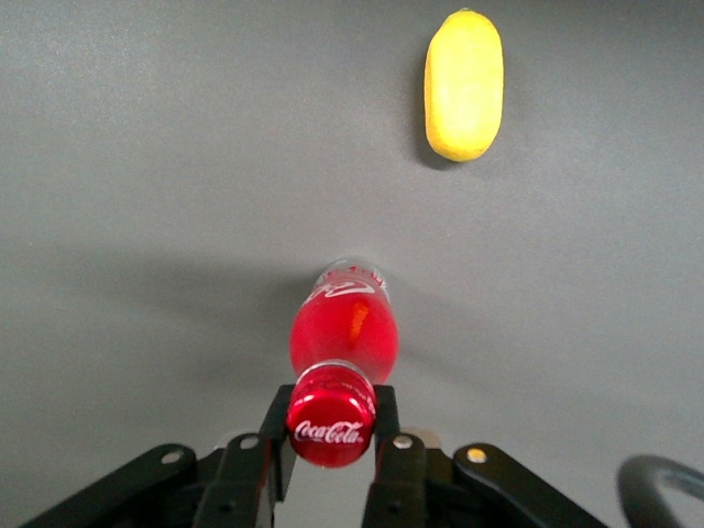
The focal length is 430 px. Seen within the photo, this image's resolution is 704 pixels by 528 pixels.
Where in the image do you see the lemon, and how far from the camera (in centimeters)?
[464,85], 23.6 centimeters

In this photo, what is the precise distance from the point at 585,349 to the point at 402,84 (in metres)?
0.232

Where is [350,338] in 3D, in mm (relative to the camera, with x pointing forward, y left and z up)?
(168, 3, -29)

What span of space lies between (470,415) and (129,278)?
270 mm

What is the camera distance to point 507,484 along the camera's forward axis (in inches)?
3.57

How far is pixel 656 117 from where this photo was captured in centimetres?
28.7

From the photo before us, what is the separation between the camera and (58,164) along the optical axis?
289 mm

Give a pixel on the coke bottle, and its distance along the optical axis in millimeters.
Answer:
(339, 343), 165 millimeters

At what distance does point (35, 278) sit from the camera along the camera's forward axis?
301mm

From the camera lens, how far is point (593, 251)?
0.985 ft

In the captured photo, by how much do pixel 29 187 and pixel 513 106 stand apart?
0.337 m

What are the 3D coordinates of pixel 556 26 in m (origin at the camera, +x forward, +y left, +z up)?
(0.278, -0.132, 0.157)

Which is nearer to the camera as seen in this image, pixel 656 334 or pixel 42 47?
pixel 42 47

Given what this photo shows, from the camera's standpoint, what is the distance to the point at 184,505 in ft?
0.256

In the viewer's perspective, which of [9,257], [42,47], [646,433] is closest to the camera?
[42,47]

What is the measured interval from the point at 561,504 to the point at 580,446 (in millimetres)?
288

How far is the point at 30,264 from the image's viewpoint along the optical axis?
299 mm

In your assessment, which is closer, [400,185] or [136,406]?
[400,185]

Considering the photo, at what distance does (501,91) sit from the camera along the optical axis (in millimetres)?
239
